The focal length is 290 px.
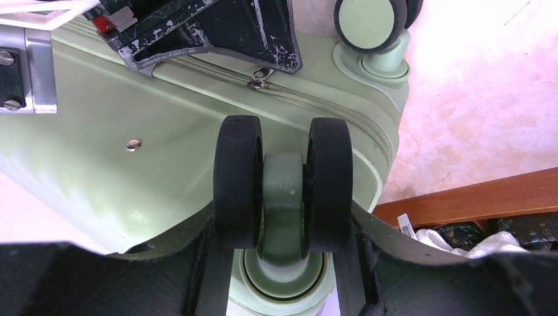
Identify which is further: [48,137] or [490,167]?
[490,167]

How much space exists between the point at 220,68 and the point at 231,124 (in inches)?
5.10

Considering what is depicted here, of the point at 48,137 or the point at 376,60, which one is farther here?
the point at 376,60

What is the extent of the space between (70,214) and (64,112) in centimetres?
7.4

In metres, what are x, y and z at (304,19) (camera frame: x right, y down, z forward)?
(0.021, -0.142, 0.289)

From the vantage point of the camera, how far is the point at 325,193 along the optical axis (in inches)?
3.75

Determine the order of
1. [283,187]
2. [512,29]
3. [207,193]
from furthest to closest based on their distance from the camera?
[512,29] > [207,193] > [283,187]

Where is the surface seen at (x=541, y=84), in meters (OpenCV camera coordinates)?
(0.215, -0.061, 0.234)

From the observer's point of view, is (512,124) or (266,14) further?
(512,124)

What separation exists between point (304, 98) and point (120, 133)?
0.422ft

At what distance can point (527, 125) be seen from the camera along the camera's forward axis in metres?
0.262

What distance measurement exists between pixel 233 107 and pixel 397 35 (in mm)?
132

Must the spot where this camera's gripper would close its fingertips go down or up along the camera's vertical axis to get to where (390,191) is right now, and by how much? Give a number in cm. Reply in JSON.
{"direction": "down", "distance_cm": 3.1}

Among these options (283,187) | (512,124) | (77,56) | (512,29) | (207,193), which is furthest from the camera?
(512,124)

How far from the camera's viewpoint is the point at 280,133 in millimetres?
179

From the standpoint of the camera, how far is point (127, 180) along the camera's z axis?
0.173 meters

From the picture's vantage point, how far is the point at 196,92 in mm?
208

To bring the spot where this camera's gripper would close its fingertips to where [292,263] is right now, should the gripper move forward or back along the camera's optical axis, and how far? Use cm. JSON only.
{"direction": "back", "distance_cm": 3.1}

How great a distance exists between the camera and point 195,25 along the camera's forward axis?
0.482ft

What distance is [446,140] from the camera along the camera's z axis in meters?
0.312

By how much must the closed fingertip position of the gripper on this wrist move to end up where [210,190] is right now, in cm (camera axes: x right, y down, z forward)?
(-4.2, -0.1, 1.4)

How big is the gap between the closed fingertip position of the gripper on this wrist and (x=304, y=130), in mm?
49

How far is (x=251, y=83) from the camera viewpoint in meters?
0.207

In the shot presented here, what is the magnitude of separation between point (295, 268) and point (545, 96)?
0.876ft

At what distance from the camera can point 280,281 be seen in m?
0.123

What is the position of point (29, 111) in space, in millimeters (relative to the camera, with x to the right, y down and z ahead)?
(-118, -22, 131)

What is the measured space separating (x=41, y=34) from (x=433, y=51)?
27.8cm
